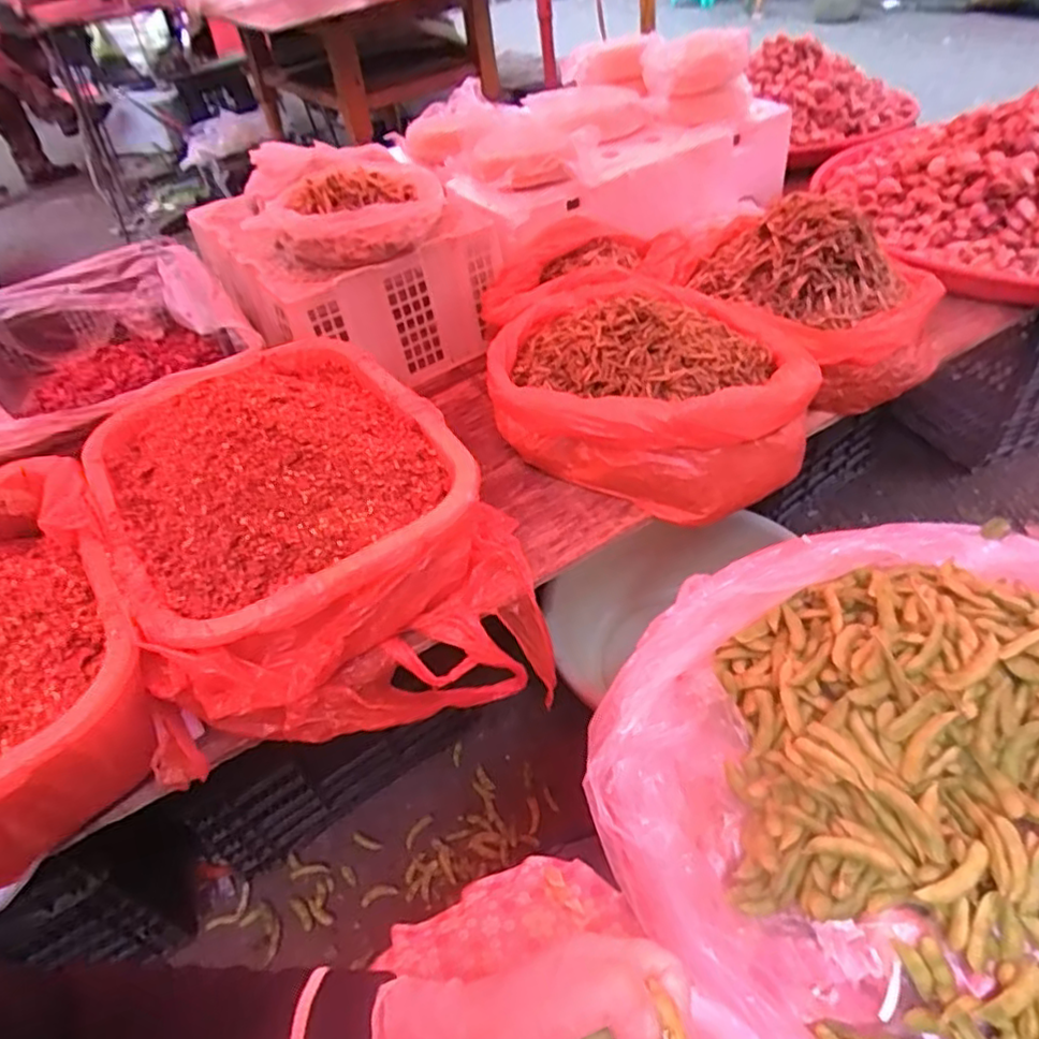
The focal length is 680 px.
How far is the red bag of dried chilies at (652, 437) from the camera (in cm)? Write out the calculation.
Edges: (486, 385), (820, 385)
True size ≈ 39.4 cm
Size in pixels = 820 − 486 = 334 px
Distance = focal length × true size / size in pixels = 680 × 39.4 / 334 = 80.2 cm
